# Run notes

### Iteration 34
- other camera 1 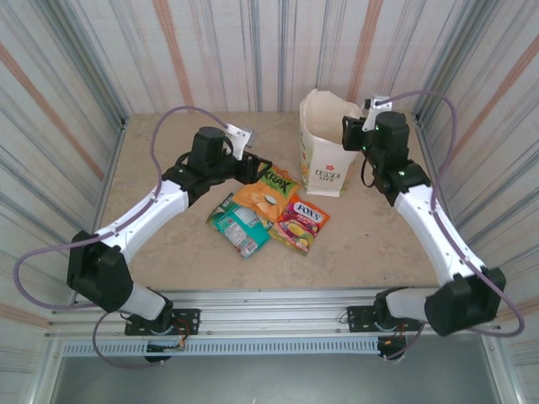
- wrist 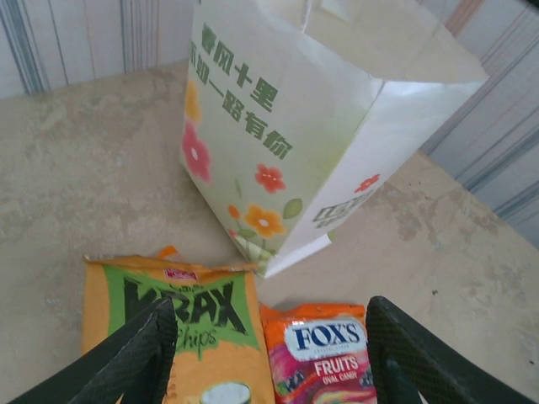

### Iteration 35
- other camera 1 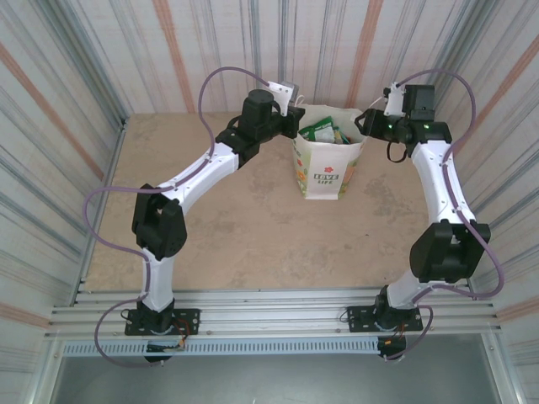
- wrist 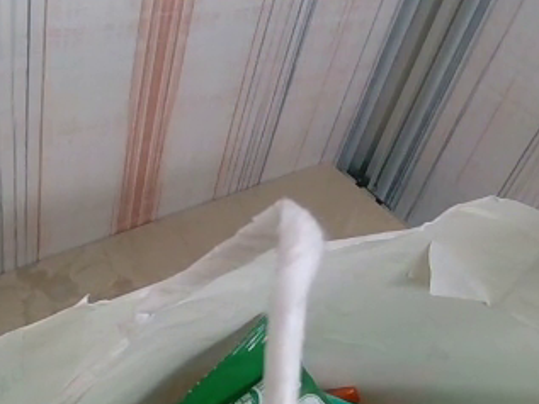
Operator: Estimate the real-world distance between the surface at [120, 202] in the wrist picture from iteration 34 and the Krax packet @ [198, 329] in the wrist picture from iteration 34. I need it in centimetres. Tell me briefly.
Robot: Roughly 19.3 cm.
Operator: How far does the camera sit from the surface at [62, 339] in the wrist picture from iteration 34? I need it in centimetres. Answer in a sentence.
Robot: Its depth is about 28.4 cm.
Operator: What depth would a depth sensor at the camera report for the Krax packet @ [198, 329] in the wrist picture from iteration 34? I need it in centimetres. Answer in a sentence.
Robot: It's 26.1 cm away.
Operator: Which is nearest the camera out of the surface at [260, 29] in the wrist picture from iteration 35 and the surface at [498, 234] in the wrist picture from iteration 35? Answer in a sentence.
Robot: That's the surface at [498, 234] in the wrist picture from iteration 35.
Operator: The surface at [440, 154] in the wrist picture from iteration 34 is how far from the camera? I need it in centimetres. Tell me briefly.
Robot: 67.0 cm.
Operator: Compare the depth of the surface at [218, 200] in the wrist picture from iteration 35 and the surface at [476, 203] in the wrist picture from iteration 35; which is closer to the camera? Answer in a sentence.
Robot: The nearer one is the surface at [476, 203] in the wrist picture from iteration 35.
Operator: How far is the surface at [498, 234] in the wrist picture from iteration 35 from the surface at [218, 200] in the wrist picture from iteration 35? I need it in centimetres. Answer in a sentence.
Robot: I'd say 38.6 cm.
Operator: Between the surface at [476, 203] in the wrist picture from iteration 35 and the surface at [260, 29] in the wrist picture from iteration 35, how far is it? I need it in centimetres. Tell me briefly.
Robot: Around 31.2 cm.
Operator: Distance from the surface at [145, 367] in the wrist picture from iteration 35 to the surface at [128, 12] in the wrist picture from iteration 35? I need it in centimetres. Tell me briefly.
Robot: Just about 27.1 cm.
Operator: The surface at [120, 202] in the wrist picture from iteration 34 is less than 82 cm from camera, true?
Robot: yep
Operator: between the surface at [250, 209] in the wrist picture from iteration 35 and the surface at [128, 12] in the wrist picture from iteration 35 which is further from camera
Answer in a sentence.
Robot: The surface at [250, 209] in the wrist picture from iteration 35 is the more distant one.
